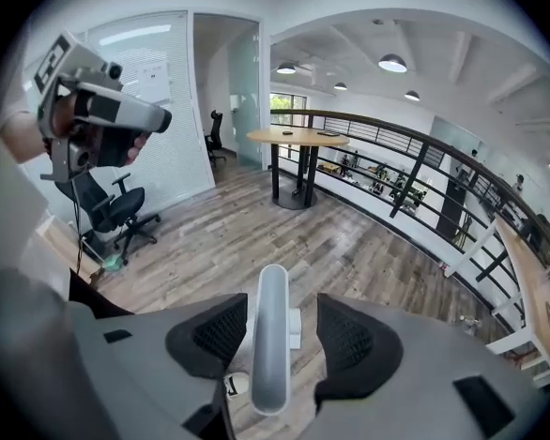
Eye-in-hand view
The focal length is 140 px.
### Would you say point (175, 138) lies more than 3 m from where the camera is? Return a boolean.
False

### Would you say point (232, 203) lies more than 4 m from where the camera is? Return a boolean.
False

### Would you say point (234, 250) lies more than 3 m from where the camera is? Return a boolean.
False

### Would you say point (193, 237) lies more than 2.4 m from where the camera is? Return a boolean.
False

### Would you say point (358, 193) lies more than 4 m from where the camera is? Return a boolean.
False

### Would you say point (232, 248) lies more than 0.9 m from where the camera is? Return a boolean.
True

